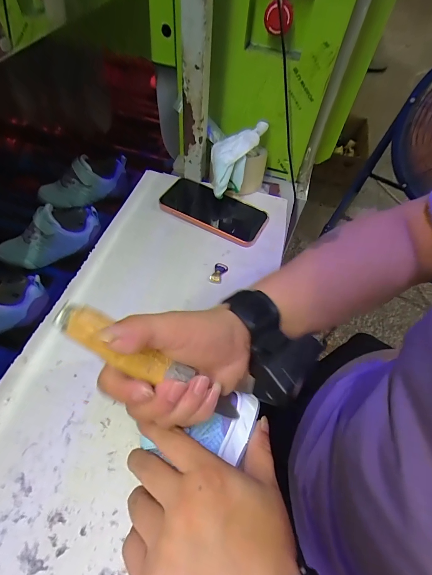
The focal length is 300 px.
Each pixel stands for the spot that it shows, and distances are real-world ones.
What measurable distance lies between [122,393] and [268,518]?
0.13 metres

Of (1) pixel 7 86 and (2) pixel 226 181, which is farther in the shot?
(1) pixel 7 86

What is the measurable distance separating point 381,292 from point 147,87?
79.8 cm

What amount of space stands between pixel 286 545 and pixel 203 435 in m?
0.09

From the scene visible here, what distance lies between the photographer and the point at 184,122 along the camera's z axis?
1.453 ft

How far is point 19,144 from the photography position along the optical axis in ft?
2.24

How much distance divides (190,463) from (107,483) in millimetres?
119

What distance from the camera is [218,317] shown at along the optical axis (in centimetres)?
23.7

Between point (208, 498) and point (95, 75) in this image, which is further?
point (95, 75)

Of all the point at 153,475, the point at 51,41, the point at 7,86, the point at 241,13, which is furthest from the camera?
the point at 7,86

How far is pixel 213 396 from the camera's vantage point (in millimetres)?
234

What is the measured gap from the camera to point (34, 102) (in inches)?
24.14

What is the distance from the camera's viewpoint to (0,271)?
465mm

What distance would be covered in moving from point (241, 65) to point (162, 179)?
200 mm

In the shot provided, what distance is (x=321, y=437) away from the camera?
0.38 meters

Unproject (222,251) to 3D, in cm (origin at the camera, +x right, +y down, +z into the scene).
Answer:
(1.0, -5.3, 44.4)

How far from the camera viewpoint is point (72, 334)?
0.649 feet

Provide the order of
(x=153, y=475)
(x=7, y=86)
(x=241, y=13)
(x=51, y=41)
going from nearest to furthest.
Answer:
1. (x=153, y=475)
2. (x=241, y=13)
3. (x=51, y=41)
4. (x=7, y=86)

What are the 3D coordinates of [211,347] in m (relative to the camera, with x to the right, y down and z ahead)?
(-0.003, 0.045, 0.223)

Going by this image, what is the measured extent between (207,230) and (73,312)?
0.29 m

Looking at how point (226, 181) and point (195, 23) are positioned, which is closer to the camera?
point (195, 23)

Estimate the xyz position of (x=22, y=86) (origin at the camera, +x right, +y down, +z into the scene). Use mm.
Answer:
(-376, -391, 588)

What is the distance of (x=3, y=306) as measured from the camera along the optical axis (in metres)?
0.39
